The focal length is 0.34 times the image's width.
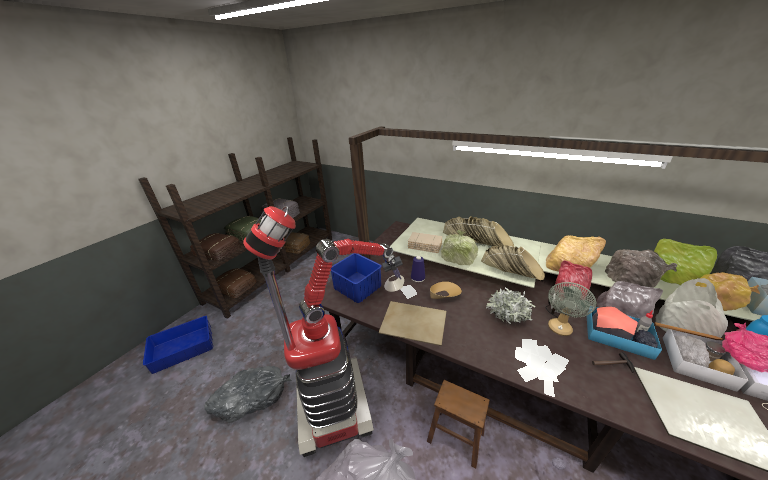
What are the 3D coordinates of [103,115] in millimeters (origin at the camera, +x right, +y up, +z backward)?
(-2210, 981, -2264)

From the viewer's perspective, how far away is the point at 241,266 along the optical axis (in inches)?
145.58

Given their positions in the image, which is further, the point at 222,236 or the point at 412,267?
the point at 222,236

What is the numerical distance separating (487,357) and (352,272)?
1.25m

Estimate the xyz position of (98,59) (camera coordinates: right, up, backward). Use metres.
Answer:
(-2.159, 1.365, -2.173)

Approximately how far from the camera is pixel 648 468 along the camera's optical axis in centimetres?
183.6

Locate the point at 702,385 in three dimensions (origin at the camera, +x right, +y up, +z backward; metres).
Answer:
(1.723, -0.787, -1.554)

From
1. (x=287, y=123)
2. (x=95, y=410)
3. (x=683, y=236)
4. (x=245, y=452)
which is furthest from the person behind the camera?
(x=287, y=123)

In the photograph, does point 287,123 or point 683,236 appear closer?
point 683,236

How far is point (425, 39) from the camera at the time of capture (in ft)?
9.15

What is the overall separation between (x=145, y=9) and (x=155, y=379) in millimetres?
2973

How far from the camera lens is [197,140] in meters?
2.91

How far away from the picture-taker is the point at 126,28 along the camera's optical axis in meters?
2.27

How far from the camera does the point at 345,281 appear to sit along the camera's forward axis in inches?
85.24

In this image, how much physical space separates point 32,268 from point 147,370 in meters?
1.17

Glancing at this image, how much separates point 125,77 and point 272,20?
4.593 ft

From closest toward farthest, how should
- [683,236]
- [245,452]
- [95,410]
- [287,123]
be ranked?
[245,452]
[95,410]
[683,236]
[287,123]

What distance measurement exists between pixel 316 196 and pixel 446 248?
9.097 ft

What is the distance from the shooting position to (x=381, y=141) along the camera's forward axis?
352.8 centimetres

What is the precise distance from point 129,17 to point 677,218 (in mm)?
4834

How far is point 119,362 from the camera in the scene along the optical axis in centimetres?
267.4

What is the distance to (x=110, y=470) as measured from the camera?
6.355 ft

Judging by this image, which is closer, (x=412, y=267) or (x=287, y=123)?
(x=412, y=267)
